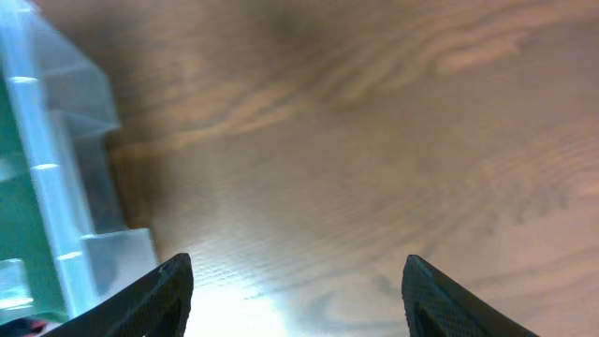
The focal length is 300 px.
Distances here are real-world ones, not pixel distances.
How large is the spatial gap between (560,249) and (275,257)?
0.996 feet

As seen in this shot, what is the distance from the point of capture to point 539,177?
1.066 ft

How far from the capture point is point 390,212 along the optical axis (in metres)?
0.313

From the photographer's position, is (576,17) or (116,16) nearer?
(116,16)

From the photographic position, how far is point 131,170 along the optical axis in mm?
298

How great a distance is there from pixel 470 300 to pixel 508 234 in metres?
0.314

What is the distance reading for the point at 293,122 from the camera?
311 millimetres

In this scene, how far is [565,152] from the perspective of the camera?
328 mm

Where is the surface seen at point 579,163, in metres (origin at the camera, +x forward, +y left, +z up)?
(0.329, -0.309, 0.004)

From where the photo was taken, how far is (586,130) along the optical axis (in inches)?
13.03

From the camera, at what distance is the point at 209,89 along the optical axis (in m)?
0.307

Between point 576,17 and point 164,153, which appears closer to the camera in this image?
point 164,153

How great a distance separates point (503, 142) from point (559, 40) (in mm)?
134

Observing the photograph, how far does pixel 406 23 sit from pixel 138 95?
290 millimetres

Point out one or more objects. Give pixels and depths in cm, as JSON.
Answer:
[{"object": "container", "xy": [65, 188], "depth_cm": 17.3}]

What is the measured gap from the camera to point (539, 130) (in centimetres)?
32.8

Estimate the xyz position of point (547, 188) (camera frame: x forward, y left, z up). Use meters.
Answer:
(0.325, -0.270, -0.023)
